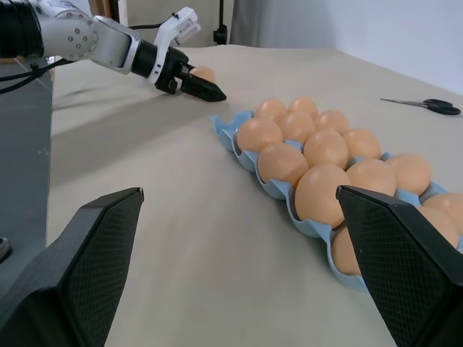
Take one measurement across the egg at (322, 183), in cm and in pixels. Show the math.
Real span ≈ 4.6 cm
Edges: (317, 221), (326, 163)
Span in the image = √((326 − 317)² + (221 − 163)²) = 59 px
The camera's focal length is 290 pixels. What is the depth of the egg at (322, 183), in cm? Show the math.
Depth = focal length × real span / span in the image = 290 × 4.6 / 59 = 22.6 cm
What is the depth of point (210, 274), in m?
0.20
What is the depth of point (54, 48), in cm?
32.1
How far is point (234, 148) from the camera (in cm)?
28.9
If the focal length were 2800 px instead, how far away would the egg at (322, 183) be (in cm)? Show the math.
Depth = focal length × real span / span in the image = 2800 × 4.6 / 59 = 218.3 cm
